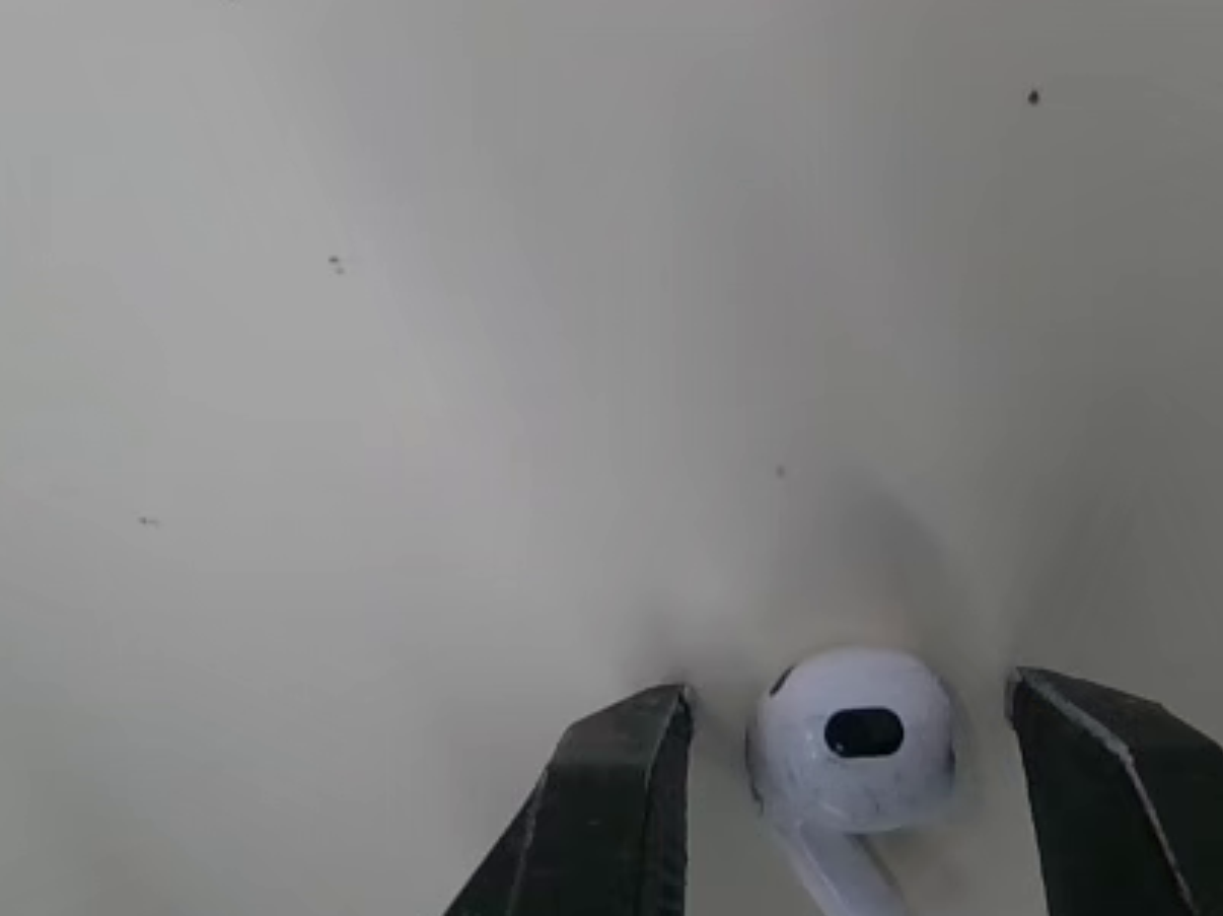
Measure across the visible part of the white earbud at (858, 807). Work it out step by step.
Actual size: about 1.5 cm
Edge pixels: (762, 807), (941, 807)
Size in the image = 941 - 762 = 179 px
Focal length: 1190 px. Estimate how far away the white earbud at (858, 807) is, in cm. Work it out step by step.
Depth = focal length * actual size / size in the image = 1190 * 1.5 / 179 = 10.0 cm
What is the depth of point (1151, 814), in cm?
7.1
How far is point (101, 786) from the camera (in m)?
0.105
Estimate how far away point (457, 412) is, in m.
0.094
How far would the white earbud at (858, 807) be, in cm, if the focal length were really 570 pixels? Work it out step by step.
Depth = focal length * actual size / size in the image = 570 * 1.5 / 179 = 4.8 cm
